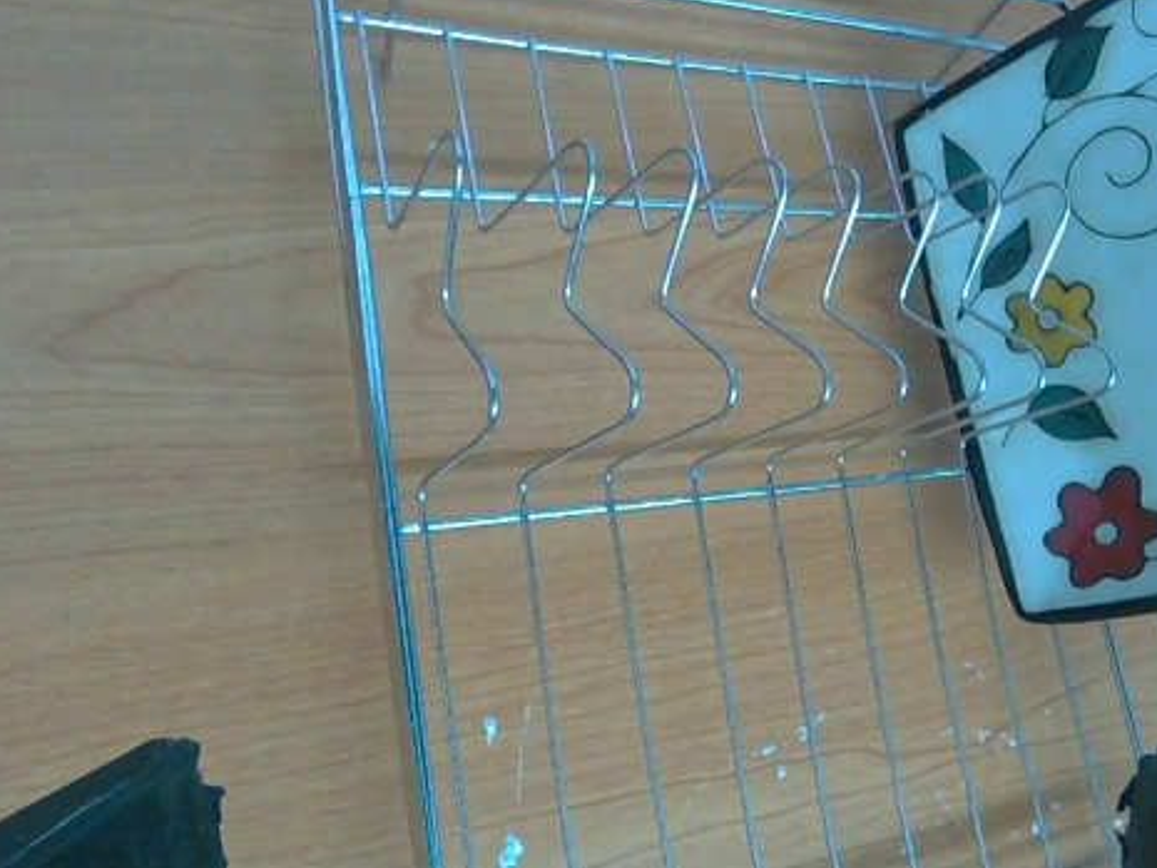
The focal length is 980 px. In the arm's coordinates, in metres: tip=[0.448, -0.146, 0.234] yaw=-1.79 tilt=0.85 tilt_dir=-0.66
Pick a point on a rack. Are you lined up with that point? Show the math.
Rack: pixel (757, 777)
Where the gripper would land if lowered vertically: (347, 781)
Error right in the image ≈ 0.138 m
Error up in the image ≈ 0.001 m
Image right, in the arm's axes = (cos(yaw), sin(yaw)) = (cos(-1.79), sin(-1.79)) = (-0.217, -0.976)
Image up, in the arm's axes = (-sin(yaw), cos(yaw)) = (0.976, -0.217)
Move = error right * image right + error up * image up = 0.138 * (-0.217, -0.976) + 0.001 * (0.976, -0.217) = (-0.029, -0.135) m
Goal = tip + move = (0.448, -0.146) + (-0.029, -0.135) = (0.419, -0.281) m
Distance to move = sqrt((-0.029)^2 + (-0.135)^2) = 0.138 m
Lined up (within 0.02 m)? 0.138 >= 0.02, so no
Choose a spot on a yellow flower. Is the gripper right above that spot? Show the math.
Yellow flower: pixel (1068, 304)
Where the gripper would land if lowered vertically: (347, 781)
Error right in the image ≈ 0.230 m
Error up in the image ≈ 0.167 m
Image right, in the arm's axes = (cos(yaw), sin(yaw)) = (cos(-1.79), sin(-1.79)) = (-0.217, -0.976)
Image up, in the arm's axes = (-sin(yaw), cos(yaw)) = (0.976, -0.217)
Move = error right * image right + error up * image up = 0.230 * (-0.217, -0.976) + 0.167 * (0.976, -0.217) = (0.113, -0.261) m
Goal = tip + move = (0.448, -0.146) + (0.113, -0.261) = (0.561, -0.407) m
Distance to move = sqrt(0.113^2 + (-0.261)^2) = 0.284 m
Lined up (within 0.02 m)? 0.284 >= 0.02, so no
